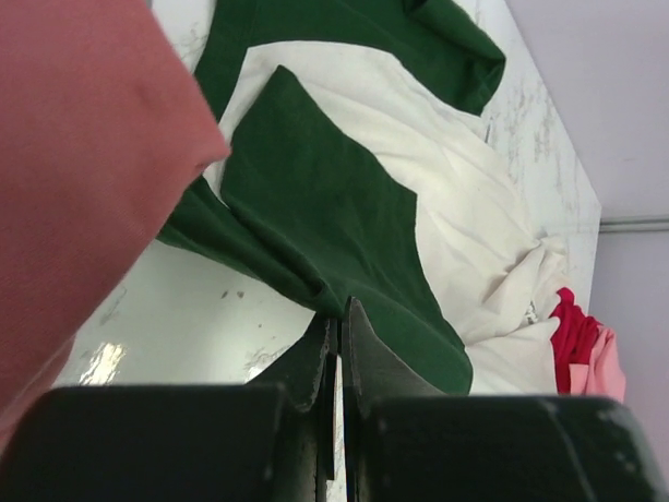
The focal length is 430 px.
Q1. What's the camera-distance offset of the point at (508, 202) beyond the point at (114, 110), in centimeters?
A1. Depth difference is 45.6 cm.

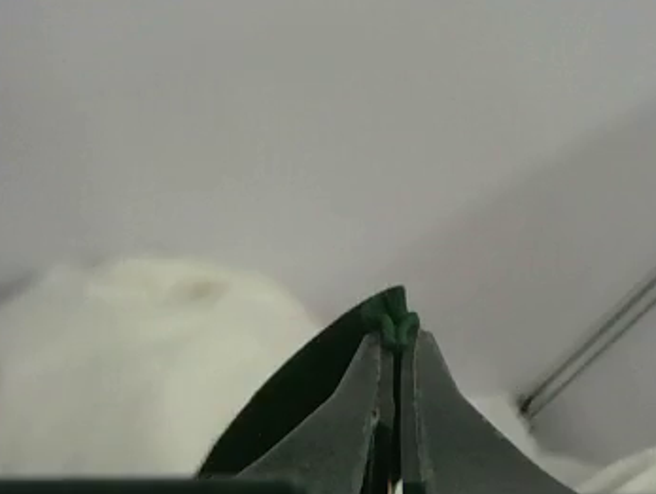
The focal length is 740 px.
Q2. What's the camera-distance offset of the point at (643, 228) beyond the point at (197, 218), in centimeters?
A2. Depth difference is 28.4 cm.

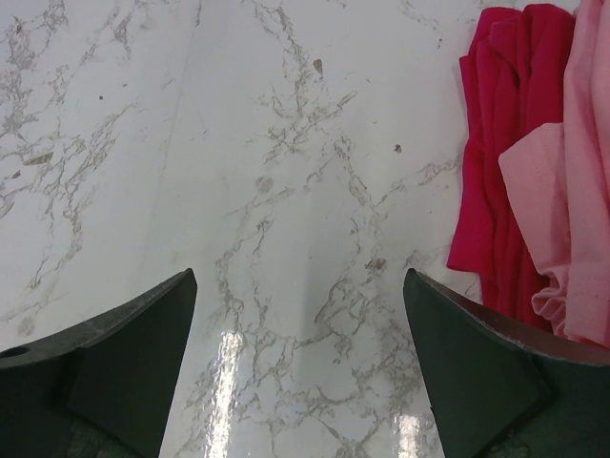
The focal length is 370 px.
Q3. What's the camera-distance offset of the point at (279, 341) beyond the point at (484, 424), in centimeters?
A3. Depth difference is 14.4 cm.

